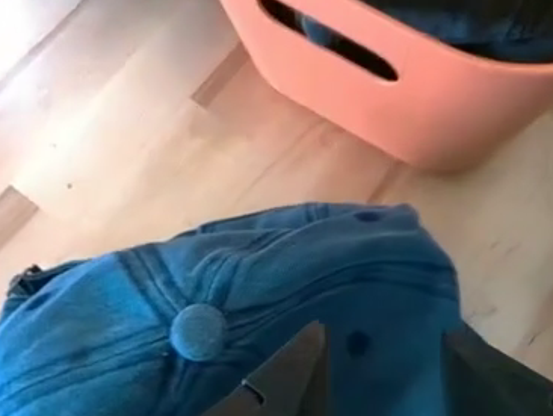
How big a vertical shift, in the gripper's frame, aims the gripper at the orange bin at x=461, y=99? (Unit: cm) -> 5.1 cm up
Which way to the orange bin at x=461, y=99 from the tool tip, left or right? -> right
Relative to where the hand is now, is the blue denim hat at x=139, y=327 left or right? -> left
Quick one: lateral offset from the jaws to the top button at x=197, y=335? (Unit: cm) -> 5.7 cm left
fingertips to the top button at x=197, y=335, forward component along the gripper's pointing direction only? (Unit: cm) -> around 4.0 cm
